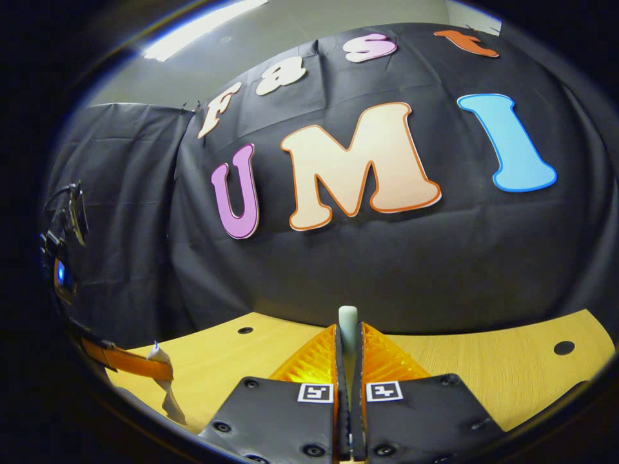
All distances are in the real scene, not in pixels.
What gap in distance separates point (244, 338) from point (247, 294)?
0.202 meters

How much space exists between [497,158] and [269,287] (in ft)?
2.425

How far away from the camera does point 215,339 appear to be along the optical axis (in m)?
0.528

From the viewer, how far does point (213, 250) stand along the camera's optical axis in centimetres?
78.5

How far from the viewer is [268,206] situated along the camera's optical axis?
23.89 inches

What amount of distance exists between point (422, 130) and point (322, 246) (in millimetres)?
404

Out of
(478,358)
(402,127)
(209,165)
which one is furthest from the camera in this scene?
(209,165)

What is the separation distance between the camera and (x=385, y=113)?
16.28 inches

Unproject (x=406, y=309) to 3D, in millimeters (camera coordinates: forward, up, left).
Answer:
(406, -201, -214)

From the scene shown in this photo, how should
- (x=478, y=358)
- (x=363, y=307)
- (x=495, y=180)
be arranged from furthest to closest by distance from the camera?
(x=363, y=307) → (x=495, y=180) → (x=478, y=358)

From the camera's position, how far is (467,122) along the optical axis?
12.02 inches

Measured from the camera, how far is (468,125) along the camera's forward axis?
0.306 m

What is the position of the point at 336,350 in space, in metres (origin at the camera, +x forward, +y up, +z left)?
(0.094, -0.071, -0.011)

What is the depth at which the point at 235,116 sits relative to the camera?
0.711 meters

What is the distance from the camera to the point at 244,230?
64.2cm

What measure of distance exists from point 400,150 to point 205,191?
0.756 m

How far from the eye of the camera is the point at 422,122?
14.53 inches

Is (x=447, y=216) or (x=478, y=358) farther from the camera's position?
(x=447, y=216)

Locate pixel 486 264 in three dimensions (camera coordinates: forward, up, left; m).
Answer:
(0.300, -0.073, -0.349)

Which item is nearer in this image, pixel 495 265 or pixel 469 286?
pixel 495 265

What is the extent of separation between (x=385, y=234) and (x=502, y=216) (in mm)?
265

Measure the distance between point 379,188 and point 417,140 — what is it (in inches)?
6.33

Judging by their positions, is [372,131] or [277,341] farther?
[277,341]
